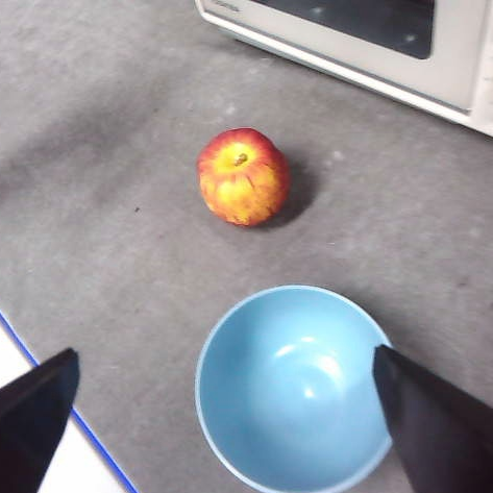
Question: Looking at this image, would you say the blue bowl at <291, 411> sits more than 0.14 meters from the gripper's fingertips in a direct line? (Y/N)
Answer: Y

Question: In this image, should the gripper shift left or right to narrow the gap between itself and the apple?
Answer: right

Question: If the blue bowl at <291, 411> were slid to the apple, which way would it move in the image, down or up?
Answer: up

